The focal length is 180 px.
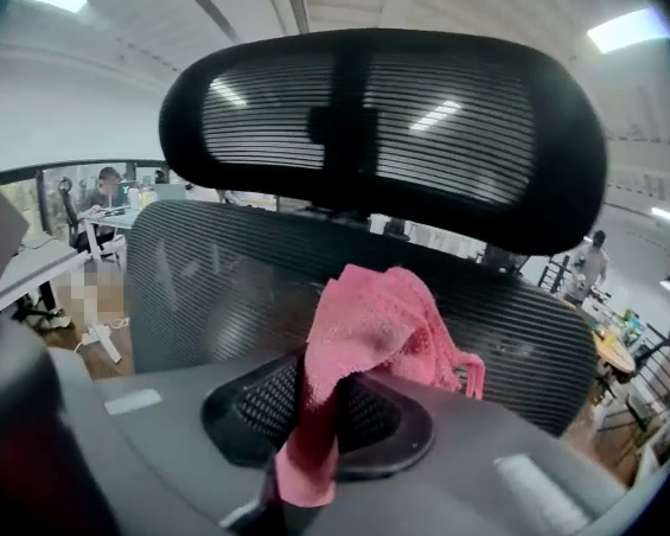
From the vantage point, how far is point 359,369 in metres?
0.084

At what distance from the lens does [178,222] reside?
0.142m

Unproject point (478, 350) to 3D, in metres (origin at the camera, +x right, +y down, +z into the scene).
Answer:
(0.101, 0.058, 0.102)

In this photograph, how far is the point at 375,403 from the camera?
0.219 feet

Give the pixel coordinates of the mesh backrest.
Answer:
[240, 280]

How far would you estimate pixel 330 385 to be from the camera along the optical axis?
8.4 centimetres

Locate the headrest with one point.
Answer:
(382, 126)

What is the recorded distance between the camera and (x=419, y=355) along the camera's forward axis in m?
0.097

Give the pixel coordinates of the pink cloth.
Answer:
[370, 326]

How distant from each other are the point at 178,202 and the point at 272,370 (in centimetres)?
19.6

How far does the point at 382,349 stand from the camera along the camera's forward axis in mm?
88

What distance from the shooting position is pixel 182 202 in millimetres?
144

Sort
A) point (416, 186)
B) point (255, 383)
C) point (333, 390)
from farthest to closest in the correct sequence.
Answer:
point (416, 186)
point (333, 390)
point (255, 383)

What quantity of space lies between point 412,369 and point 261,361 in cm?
8.3

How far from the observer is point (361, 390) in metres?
0.076

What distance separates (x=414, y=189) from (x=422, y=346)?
0.363ft

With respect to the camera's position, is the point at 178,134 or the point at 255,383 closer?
the point at 255,383

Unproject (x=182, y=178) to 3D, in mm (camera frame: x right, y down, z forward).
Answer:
(-161, -94, 138)

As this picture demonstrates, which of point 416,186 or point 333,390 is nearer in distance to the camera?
point 333,390

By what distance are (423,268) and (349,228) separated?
58 mm
